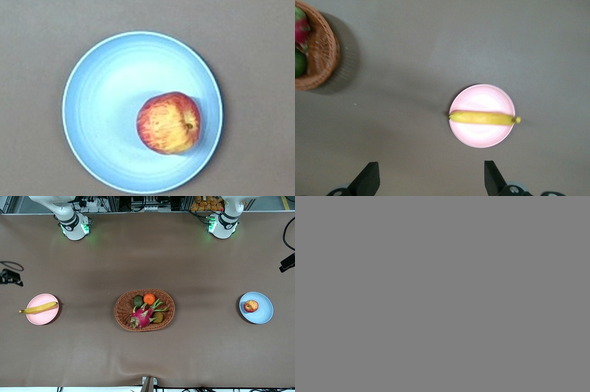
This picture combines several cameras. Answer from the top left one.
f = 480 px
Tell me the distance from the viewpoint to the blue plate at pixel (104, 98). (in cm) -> Looks like 60.7 cm.
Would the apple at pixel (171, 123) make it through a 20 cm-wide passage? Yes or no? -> Yes.
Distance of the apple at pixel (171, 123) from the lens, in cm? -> About 54.0 cm from the camera.
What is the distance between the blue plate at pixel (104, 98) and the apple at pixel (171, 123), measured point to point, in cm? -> Around 11.9 cm.
